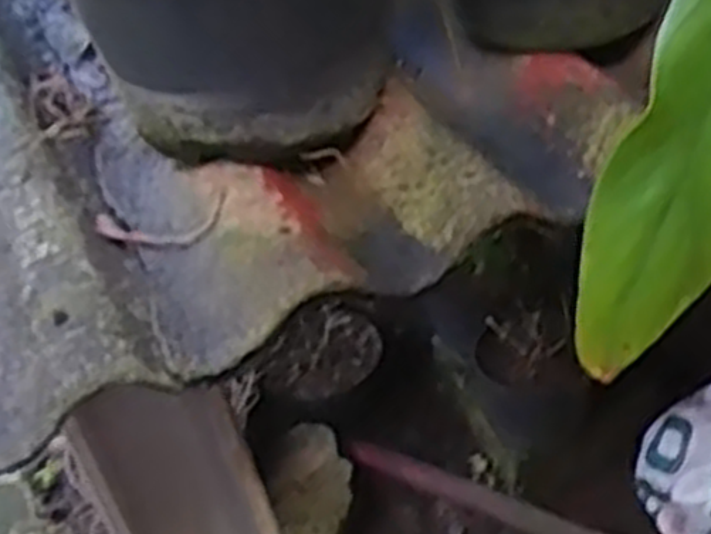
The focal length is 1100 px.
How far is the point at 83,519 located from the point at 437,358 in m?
0.415

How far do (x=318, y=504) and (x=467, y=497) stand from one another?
16.1 cm

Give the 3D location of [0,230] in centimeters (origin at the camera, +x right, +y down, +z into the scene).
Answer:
(-14.1, -1.5, 46.1)

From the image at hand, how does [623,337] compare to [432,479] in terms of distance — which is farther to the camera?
[432,479]

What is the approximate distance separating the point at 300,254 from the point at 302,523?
0.772m

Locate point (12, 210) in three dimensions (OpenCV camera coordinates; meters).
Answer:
(-0.140, -0.023, 0.472)

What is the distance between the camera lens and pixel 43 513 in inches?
46.24

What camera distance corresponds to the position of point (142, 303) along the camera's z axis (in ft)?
1.366

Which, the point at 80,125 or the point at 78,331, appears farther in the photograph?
the point at 80,125

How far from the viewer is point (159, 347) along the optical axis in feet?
1.312

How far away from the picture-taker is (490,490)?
1.191 metres

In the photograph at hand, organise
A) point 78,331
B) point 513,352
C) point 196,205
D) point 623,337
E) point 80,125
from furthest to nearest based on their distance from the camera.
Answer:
point 513,352 > point 80,125 > point 196,205 > point 78,331 > point 623,337

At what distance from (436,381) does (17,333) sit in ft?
2.990

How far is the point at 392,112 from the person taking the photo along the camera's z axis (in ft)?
1.541

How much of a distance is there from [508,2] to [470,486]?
0.801 metres

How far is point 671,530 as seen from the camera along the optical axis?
1117 millimetres

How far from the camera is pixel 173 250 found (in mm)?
439

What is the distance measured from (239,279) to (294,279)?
29mm

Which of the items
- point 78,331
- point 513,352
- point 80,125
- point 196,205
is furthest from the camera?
point 513,352

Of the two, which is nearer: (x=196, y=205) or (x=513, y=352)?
(x=196, y=205)

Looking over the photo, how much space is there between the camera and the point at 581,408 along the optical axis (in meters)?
1.203

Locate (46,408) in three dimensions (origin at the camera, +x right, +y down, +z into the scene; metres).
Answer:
(-0.101, 0.046, 0.377)

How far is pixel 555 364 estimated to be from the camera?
1.168m
